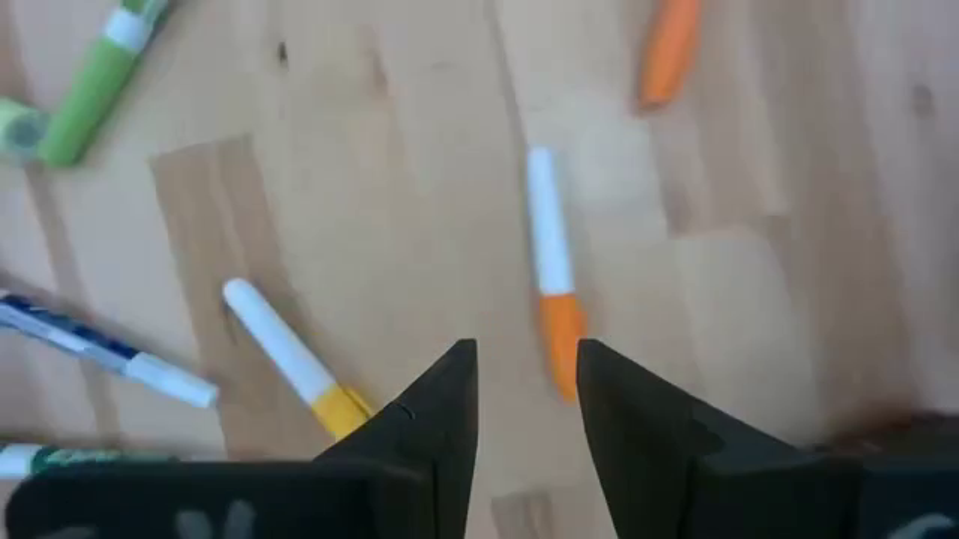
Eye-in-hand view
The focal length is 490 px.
Tell me how the hand must move, in its own frame, to be at the pale green marker at pixel column 101, row 80.

14.0 cm left, 5.9 cm up, 7.9 cm forward

Where's the orange-and-white marker at pixel column 564, row 321 relative to the claw, left or right?

Right

What's the distance from my viewpoint to the orange-and-white marker at pixel column 564, row 321?

About 16.7 cm

